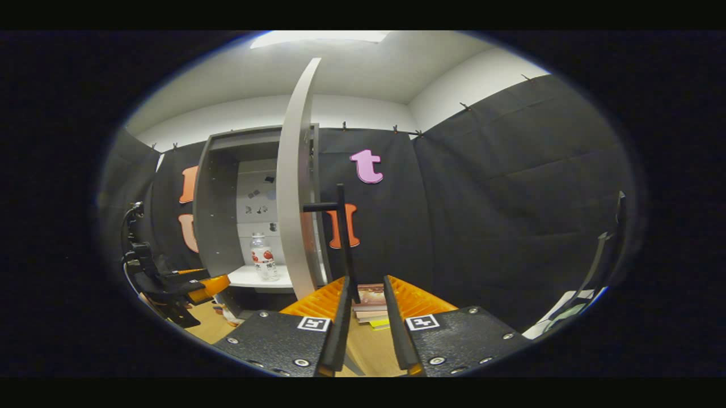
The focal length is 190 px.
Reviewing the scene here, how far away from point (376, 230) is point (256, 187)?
697 mm

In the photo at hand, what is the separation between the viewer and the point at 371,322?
1.377ft

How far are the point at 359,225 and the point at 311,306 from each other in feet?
2.798

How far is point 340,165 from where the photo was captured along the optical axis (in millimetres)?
997

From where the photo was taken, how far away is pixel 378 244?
37.27 inches

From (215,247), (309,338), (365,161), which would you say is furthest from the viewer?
(365,161)

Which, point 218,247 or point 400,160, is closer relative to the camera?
point 218,247

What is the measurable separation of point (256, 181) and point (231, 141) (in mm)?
327

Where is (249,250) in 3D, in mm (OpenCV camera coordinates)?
(-588, 243, 774)

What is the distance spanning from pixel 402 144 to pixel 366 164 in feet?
1.050

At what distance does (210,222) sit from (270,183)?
0.415 m

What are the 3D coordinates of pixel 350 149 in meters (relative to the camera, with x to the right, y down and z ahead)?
(-0.084, -0.406, 1.044)

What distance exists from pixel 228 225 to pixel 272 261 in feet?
1.099

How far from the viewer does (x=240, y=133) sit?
539 millimetres

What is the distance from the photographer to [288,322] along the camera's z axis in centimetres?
6.1

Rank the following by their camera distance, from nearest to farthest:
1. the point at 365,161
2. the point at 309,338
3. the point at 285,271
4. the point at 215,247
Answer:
the point at 309,338 → the point at 215,247 → the point at 285,271 → the point at 365,161

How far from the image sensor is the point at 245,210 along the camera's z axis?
2.595ft

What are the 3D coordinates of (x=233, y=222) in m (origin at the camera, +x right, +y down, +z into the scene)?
(-0.646, 0.081, 0.726)

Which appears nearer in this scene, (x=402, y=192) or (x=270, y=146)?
(x=270, y=146)

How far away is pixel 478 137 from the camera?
78.8cm

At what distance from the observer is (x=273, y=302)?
69.3 centimetres

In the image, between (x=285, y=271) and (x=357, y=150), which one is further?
(x=357, y=150)

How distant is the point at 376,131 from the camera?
1.119 m
